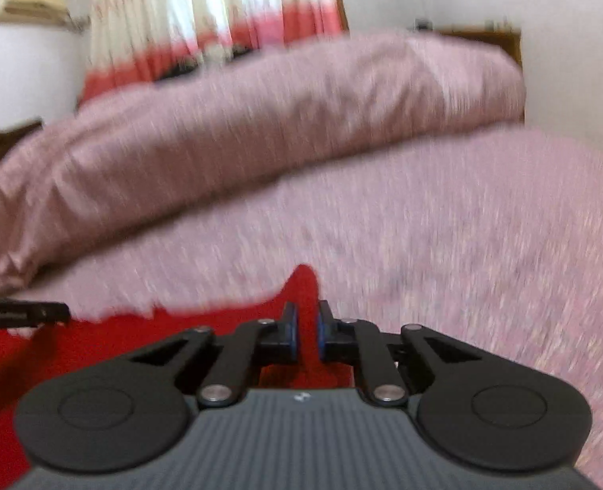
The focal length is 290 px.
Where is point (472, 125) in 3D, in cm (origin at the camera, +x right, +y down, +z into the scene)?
(31.4, -21.7, 44.7)

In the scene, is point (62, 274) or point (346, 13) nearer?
point (62, 274)

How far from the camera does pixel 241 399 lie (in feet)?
0.185

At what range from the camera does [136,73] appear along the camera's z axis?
1.868 metres

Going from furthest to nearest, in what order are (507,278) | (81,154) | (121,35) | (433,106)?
(121,35) > (433,106) > (81,154) > (507,278)

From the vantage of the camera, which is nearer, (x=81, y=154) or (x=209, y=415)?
(x=209, y=415)

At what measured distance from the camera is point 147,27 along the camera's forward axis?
67.96 inches

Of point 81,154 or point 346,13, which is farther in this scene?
point 346,13

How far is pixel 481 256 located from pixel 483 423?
0.649ft

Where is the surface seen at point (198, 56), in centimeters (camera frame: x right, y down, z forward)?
(-79.3, -144.9, 185.7)

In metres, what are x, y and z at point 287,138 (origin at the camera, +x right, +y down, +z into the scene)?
(-0.019, -0.146, 0.392)

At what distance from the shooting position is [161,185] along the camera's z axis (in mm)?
375

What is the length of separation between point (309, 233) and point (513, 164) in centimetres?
29.6

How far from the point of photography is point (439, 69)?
1.483ft

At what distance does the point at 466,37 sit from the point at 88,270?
7.302 feet

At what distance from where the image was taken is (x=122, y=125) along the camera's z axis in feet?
1.169

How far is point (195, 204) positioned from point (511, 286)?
16.31 inches

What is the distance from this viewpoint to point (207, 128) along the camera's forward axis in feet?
1.172

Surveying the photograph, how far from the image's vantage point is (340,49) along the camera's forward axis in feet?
1.500

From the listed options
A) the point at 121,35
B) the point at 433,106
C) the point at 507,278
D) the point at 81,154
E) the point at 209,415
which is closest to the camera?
the point at 209,415

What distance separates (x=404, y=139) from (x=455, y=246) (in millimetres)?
283

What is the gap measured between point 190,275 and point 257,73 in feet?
1.044

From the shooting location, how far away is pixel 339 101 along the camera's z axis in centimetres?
39.0
